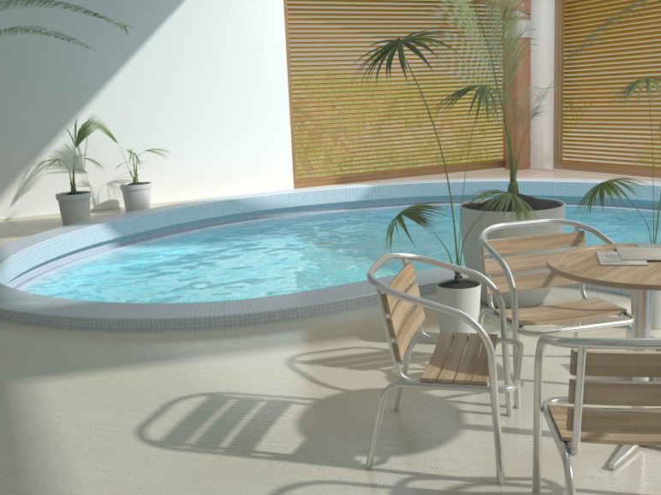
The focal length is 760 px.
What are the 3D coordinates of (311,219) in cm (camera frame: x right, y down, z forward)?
(-26, -39, 1036)

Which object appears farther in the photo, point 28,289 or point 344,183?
point 344,183

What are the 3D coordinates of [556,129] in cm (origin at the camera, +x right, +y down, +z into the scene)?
(378, -198, 1268)

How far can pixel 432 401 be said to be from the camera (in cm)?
343

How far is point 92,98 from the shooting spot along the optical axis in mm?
10017

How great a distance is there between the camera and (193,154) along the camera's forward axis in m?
10.7

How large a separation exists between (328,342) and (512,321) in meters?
1.35

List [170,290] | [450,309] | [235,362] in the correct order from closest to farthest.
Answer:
[450,309] < [235,362] < [170,290]

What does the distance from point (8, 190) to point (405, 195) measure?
539 centimetres

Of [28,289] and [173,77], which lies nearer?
[28,289]

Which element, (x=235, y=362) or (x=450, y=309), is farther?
(x=235, y=362)

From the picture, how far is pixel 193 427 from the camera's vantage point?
10.8 ft

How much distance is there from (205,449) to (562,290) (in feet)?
9.94

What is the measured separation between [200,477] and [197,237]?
673 centimetres

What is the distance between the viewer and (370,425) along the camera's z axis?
10.6 ft

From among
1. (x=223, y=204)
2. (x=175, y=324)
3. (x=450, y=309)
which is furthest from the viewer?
(x=223, y=204)

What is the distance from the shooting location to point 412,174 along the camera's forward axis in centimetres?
1259

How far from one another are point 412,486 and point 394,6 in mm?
10756

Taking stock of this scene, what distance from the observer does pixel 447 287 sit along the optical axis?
4.15m

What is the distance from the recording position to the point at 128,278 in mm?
7335

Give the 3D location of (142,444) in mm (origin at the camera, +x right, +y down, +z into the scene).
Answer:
(-774, 814, 3137)

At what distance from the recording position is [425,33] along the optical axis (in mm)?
3753

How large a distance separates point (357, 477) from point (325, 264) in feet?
15.7
